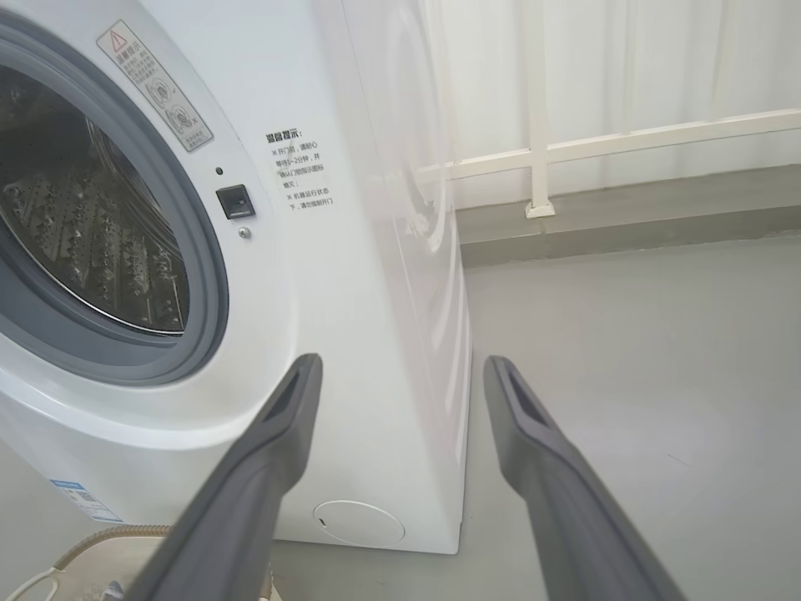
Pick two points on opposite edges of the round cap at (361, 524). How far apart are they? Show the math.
True size ≈ 9.7 cm
Edges: (318, 519), (404, 529)
Apparent size = √((404 - 318)² + (529 - 519)²) = 87 px
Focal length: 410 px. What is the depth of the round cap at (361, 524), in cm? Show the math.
Depth = focal length · true size / apparent size = 410 · 9.7 / 87 = 45.7 cm
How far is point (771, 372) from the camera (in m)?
0.570
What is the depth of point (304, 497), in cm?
43.0
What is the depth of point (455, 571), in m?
0.451
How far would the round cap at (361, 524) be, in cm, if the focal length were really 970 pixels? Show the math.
Depth = focal length · true size / apparent size = 970 · 9.7 / 87 = 108.1 cm
